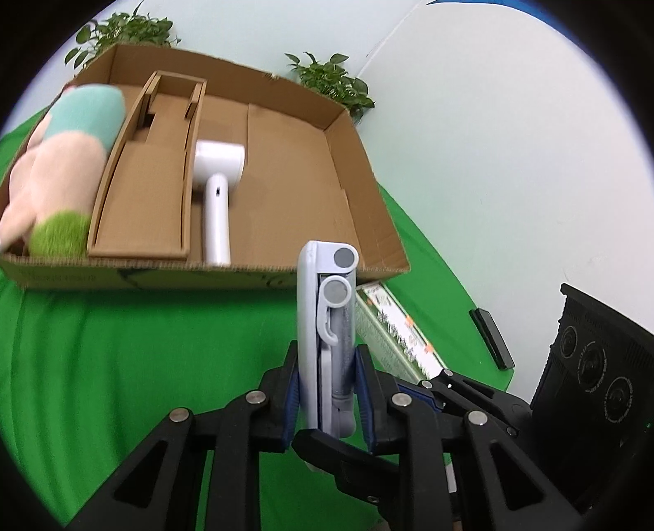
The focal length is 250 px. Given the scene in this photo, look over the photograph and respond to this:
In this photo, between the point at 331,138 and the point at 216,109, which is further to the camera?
the point at 331,138

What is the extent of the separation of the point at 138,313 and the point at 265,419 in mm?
168

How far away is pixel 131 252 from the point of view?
133mm

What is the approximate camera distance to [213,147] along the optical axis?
22.3cm

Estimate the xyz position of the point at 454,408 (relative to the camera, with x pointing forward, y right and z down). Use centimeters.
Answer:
(11.4, 7.2, 8.0)

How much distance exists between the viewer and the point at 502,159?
538 millimetres

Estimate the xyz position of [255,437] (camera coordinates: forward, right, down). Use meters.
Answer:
(0.063, -0.023, 0.053)

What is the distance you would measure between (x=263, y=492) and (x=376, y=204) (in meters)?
0.37

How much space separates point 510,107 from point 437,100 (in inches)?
11.19

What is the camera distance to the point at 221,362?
0.603ft

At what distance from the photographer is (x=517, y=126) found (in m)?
0.49

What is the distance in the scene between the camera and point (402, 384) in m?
0.12

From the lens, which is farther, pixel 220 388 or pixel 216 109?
pixel 216 109

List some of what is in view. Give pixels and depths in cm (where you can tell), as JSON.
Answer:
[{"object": "open cardboard box", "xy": [368, 229], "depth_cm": 37.4}, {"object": "small black bar", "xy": [490, 344], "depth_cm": 46.4}, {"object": "white folding phone stand", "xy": [327, 311], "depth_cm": 10.3}, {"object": "plush toy", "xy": [59, 163]}, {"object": "white hair dryer", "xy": [218, 196], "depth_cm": 22.3}, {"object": "cardboard insert", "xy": [141, 204], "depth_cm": 15.7}]

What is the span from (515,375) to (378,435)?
0.67 m

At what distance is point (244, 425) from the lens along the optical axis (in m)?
0.06

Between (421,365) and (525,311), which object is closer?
(421,365)

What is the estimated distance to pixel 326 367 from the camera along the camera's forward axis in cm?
10.1
